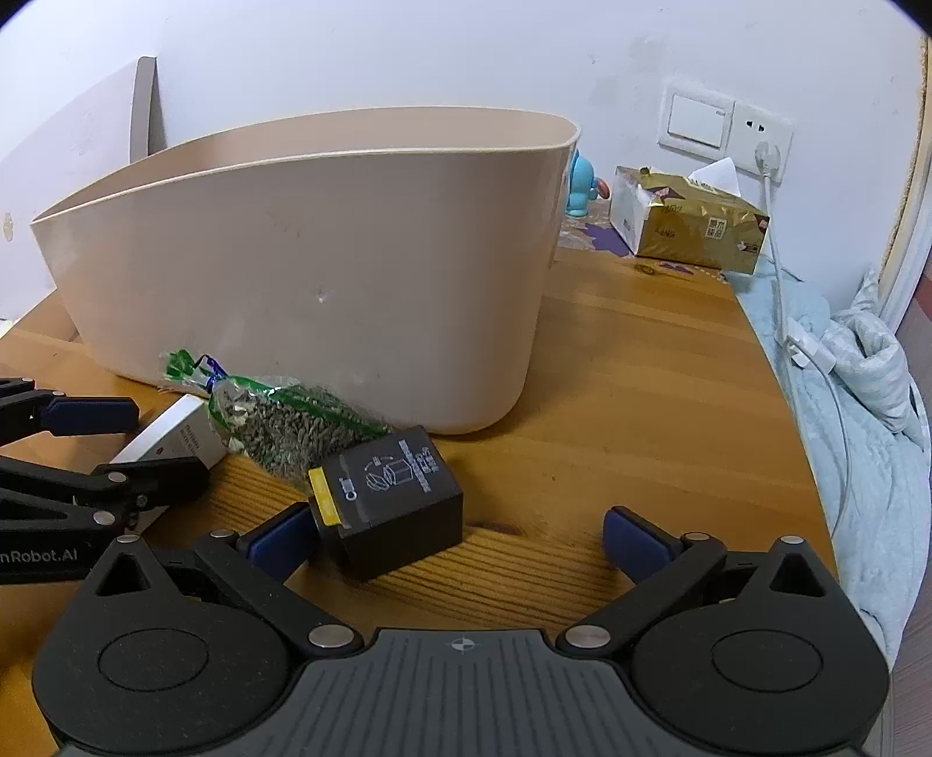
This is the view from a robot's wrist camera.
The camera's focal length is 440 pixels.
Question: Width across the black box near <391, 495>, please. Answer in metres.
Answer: 0.04 metres.

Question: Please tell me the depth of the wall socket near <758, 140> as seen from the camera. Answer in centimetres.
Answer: 36 centimetres.

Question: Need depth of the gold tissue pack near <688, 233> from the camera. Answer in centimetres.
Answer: 32 centimetres.

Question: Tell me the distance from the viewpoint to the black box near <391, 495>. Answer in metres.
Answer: 0.13 metres.

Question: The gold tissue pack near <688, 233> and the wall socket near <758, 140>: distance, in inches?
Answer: 9 inches.

